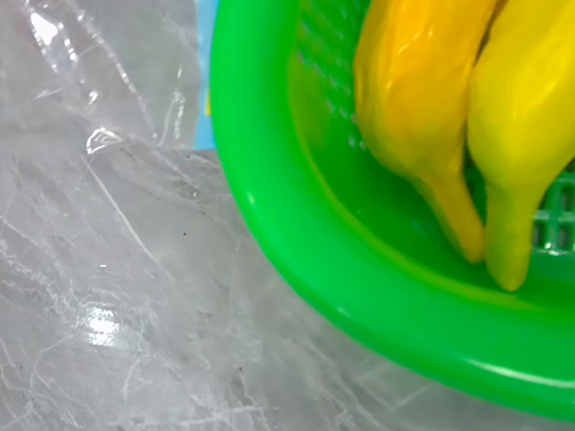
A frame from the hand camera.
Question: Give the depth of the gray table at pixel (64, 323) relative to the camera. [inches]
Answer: About 8.1 inches.

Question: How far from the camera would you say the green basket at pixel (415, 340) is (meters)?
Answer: About 0.096 meters.

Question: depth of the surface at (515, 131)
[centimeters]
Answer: About 14.6 centimeters.

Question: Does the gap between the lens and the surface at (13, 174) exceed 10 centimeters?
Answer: Yep.

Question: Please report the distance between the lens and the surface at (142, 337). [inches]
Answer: About 7.9 inches.

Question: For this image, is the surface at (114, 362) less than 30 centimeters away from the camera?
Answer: Yep.

